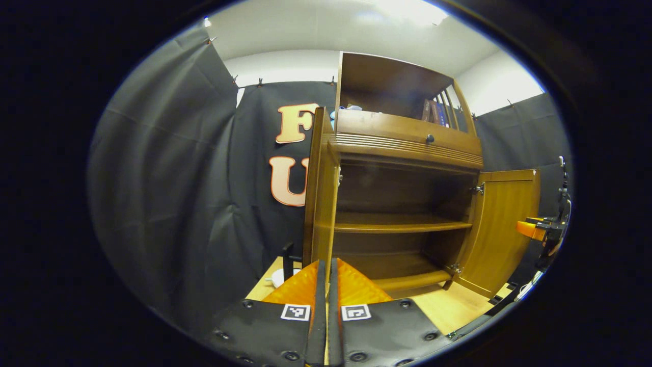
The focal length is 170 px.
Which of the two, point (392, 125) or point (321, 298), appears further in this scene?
point (392, 125)

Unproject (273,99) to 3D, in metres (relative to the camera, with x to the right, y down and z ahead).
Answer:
(-0.358, -0.687, 0.959)

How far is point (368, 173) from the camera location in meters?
0.744

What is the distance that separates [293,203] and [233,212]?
0.369 m

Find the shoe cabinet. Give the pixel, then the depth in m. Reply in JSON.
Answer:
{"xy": [407, 142], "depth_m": 0.397}

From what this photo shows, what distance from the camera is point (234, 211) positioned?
2.756ft

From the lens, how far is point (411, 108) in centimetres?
75.4

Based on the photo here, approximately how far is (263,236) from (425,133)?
3.480 ft

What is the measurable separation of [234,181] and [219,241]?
409 millimetres

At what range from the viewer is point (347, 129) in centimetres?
41.1

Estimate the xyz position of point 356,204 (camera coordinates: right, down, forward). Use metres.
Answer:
(0.148, 0.098, 0.750)

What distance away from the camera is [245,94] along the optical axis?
944mm

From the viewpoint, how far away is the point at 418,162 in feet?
1.313

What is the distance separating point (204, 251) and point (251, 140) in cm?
79.8

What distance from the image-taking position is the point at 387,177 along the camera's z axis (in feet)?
2.443

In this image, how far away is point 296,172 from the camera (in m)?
0.903

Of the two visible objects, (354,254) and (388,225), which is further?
(354,254)

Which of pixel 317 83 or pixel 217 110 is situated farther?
pixel 317 83
